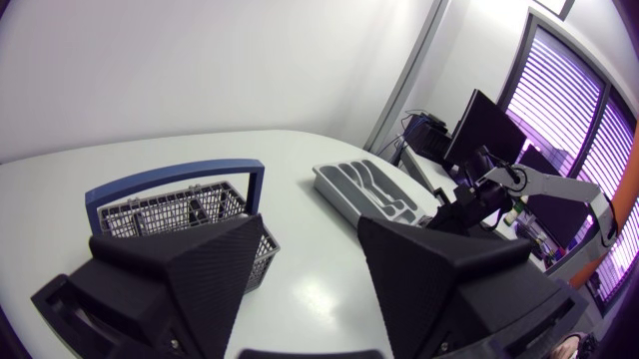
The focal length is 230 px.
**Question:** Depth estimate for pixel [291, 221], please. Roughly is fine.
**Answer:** 49 cm

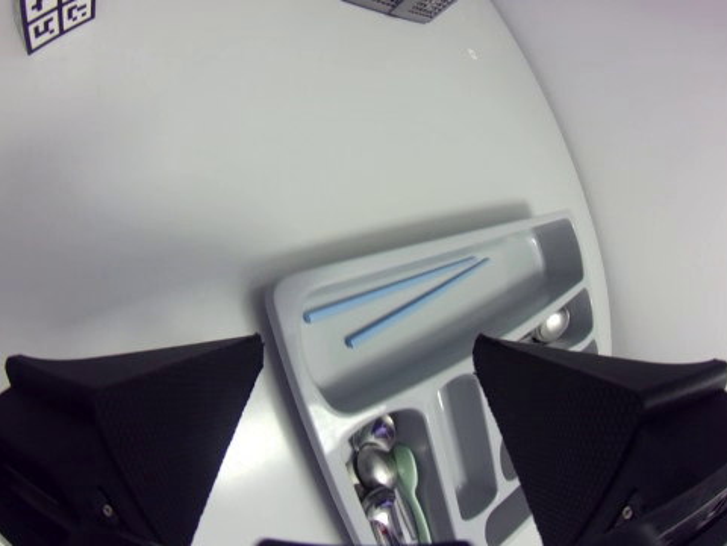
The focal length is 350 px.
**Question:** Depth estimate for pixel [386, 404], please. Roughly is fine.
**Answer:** 19 cm

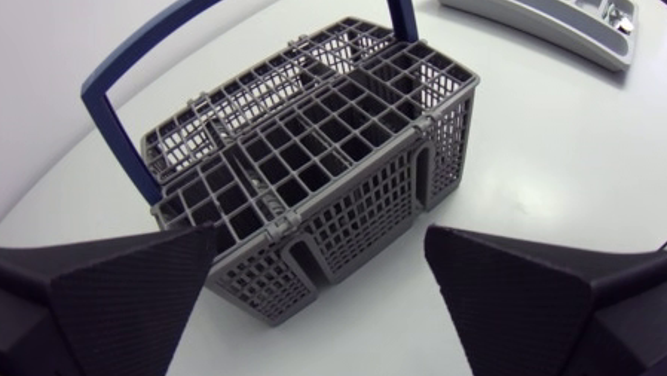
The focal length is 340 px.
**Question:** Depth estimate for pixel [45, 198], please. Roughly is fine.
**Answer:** 41 cm

